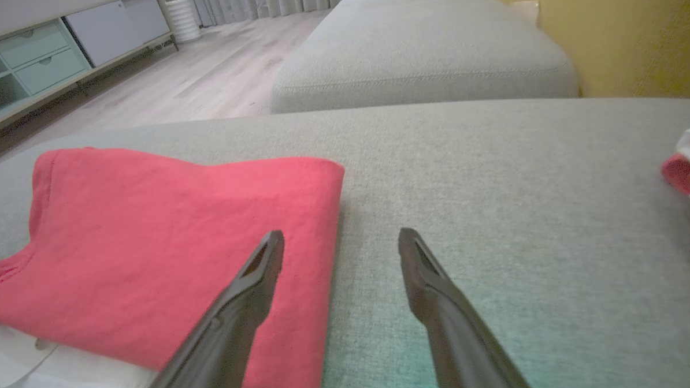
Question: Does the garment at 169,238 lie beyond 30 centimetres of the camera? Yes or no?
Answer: No

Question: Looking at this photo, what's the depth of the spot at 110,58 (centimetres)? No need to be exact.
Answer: Approximately 203 centimetres

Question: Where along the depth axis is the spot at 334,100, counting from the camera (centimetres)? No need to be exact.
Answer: Approximately 52 centimetres

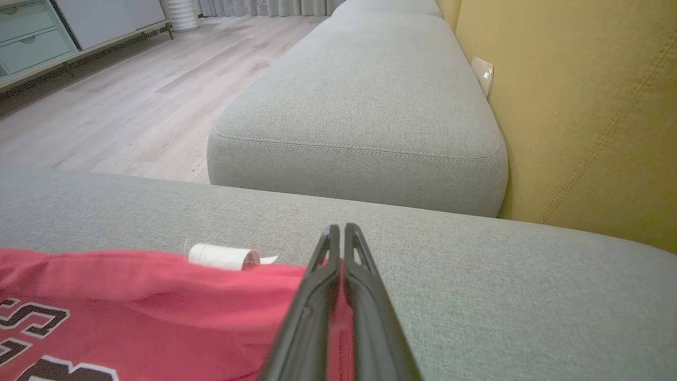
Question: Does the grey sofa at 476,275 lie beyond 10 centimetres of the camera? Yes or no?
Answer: Yes

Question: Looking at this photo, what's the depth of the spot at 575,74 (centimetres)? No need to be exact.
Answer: Approximately 32 centimetres

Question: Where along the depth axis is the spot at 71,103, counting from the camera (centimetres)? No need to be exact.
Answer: Approximately 145 centimetres

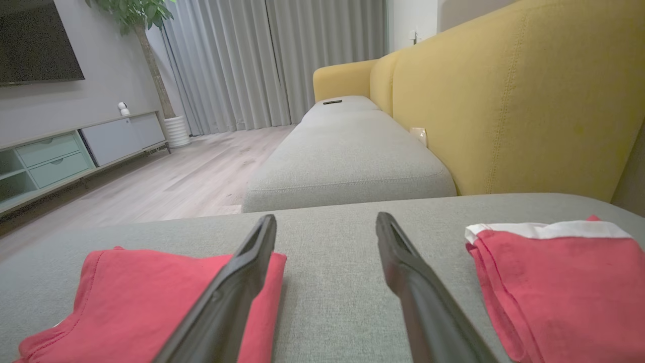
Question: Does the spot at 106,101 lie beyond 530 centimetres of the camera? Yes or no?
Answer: No

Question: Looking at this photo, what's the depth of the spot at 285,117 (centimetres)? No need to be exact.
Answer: Approximately 378 centimetres

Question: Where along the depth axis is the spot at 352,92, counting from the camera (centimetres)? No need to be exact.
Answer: Approximately 270 centimetres

